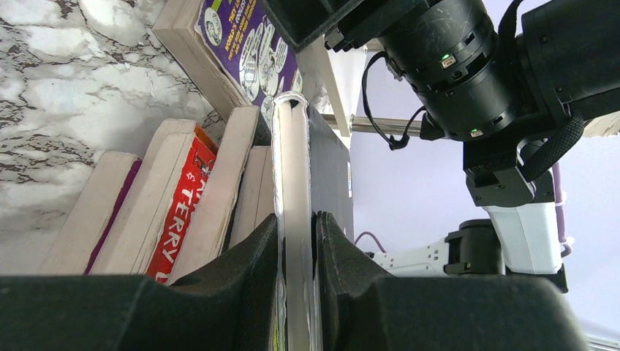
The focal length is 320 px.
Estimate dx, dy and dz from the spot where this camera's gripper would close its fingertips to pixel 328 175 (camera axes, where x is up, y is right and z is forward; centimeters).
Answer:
(2.1, 1.7, 4.1)

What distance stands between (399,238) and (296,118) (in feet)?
2.890

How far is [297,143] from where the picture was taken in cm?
14.0

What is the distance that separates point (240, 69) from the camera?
9.85 inches

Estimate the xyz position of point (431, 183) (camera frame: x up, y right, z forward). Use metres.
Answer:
(-0.012, 0.330, 0.880)

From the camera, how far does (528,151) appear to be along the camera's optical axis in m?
0.216

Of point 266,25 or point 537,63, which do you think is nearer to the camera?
point 537,63

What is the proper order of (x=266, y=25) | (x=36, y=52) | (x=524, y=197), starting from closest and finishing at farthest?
1. (x=36, y=52)
2. (x=524, y=197)
3. (x=266, y=25)

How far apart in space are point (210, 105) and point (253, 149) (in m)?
0.106

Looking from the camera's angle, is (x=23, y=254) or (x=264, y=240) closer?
(x=264, y=240)

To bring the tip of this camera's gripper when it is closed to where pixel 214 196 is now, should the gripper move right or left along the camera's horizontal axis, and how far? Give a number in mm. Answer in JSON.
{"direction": "left", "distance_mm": 43}

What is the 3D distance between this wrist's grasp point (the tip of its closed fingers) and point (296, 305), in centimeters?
3.9

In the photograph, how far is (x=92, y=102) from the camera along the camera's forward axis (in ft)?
0.543

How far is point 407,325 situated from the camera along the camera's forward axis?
0.031 metres

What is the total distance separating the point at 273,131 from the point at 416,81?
0.340 feet

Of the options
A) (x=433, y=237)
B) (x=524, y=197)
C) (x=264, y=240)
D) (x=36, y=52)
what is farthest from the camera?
(x=433, y=237)

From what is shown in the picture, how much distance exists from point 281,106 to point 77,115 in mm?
106

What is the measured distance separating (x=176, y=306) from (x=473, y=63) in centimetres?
19.5

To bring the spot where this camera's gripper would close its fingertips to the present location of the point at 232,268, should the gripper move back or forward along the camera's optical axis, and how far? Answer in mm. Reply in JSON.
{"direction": "back", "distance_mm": 67}

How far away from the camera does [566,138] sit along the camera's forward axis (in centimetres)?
19.3

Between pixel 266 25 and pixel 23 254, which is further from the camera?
pixel 266 25

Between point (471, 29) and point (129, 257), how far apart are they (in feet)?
0.650

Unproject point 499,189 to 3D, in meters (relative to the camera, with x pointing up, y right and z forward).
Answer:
(-0.007, 0.137, 0.230)

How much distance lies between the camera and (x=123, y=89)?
0.182 metres

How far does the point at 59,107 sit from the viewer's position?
151 millimetres

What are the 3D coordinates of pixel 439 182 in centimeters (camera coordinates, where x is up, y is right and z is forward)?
(-0.8, 35.0, 87.3)

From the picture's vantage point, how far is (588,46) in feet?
0.501
